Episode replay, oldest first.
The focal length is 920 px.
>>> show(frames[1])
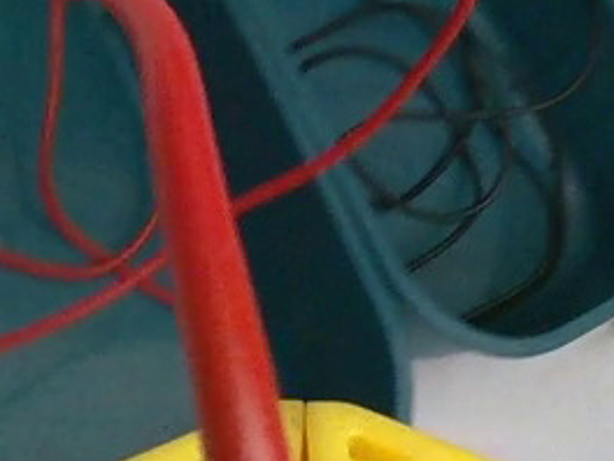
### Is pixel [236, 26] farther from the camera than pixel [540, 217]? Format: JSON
{"answer": false}

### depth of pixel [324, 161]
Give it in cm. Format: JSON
{"answer_cm": 28}

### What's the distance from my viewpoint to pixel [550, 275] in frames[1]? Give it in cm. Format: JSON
{"answer_cm": 38}

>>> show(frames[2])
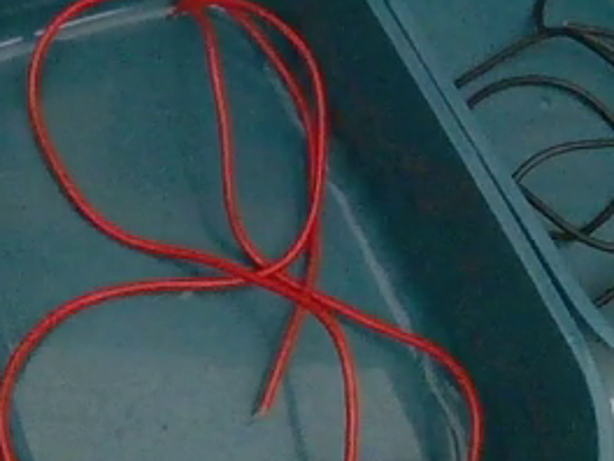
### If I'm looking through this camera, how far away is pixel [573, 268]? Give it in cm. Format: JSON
{"answer_cm": 34}

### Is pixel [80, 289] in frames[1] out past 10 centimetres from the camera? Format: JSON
{"answer": true}

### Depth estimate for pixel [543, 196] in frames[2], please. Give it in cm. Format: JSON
{"answer_cm": 35}

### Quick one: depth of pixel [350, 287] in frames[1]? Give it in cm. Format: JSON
{"answer_cm": 28}

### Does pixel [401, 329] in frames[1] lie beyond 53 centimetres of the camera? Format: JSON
{"answer": false}

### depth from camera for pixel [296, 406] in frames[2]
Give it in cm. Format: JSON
{"answer_cm": 30}

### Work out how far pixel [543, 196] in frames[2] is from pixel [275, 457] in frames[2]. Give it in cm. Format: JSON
{"answer_cm": 14}

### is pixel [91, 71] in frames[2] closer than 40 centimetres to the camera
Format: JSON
{"answer": true}

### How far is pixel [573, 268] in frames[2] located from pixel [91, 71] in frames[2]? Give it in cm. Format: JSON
{"answer_cm": 19}

